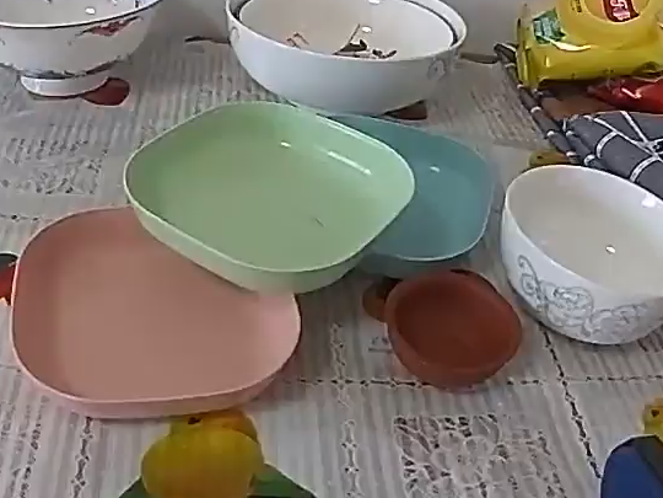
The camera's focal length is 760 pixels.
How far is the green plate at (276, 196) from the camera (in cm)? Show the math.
Physical size ≈ 13.6 cm
Edges: (158, 137), (369, 243)
Apparent size = √((369 - 158)² + (243 - 137)²) = 236 px
Distance from the camera = focal length × physical size / apparent size = 760 × 13.6 / 236 = 43.8 cm
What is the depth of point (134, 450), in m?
0.333
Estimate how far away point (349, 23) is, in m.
0.674
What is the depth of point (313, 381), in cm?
37.7
